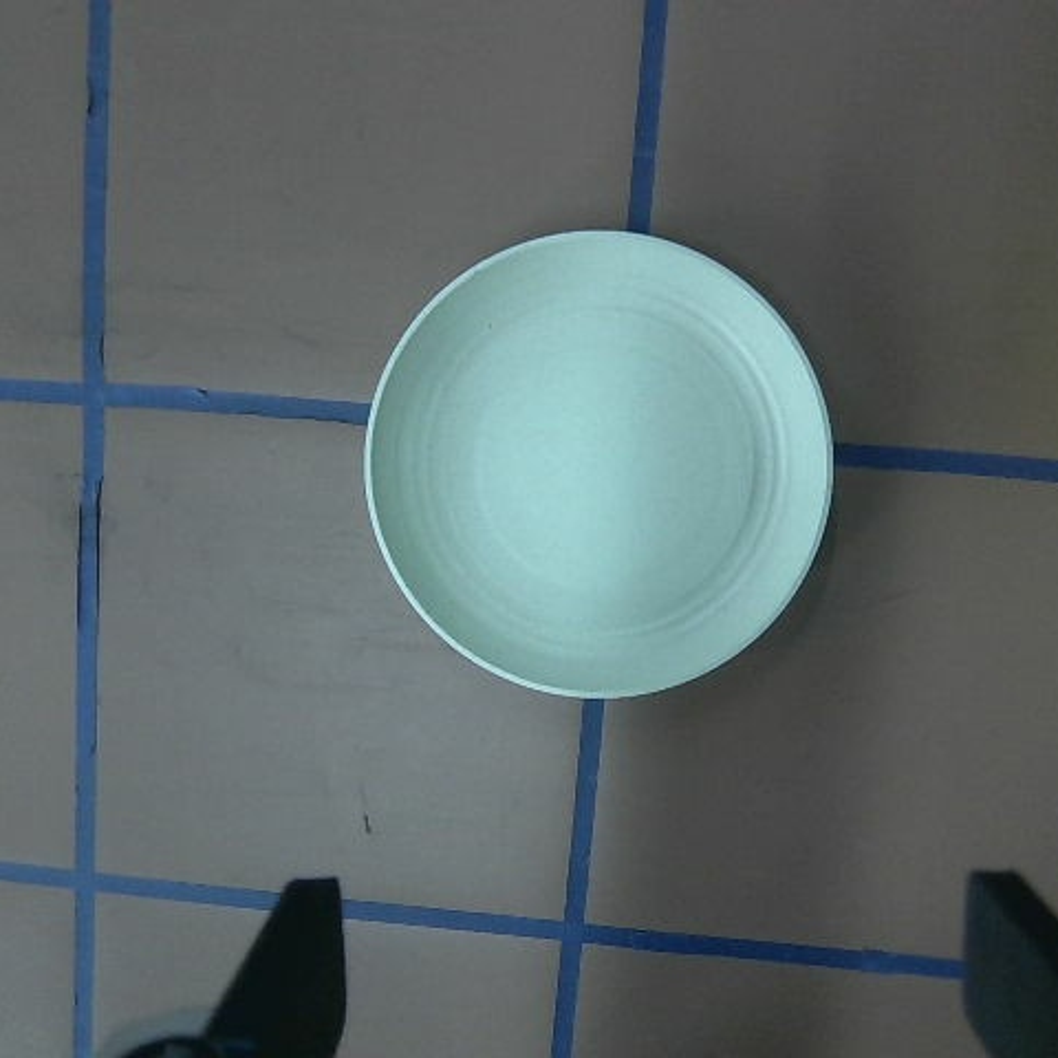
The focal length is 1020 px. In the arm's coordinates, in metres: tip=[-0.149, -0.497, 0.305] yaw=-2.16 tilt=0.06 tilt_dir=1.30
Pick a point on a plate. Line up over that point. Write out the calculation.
Plate: pixel (598, 435)
Spot straight below the gripper: (636, 574)
Gap right in the image ~ -0.017 m
Gap up in the image ~ 0.063 m
Image right, in the arm's axes = (cos(yaw), sin(yaw)) = (cos(-2.16), sin(-2.16)) = (-0.556, -0.831)
Image up, in the arm's axes = (-sin(yaw), cos(yaw)) = (0.831, -0.556)
Move = gap right * image right + gap up * image up = -0.017 * (-0.556, -0.831) + 0.063 * (0.831, -0.556) = (0.062, -0.021) m
Goal = tip + move = (-0.149, -0.497) + (0.062, -0.021) = (-0.087, -0.518) m
Length of the move = sqrt(0.062**2 + (-0.021)**2) = 0.065 m
Already lined up (within 0.02 m)? 0.065 >= 0.02, so no
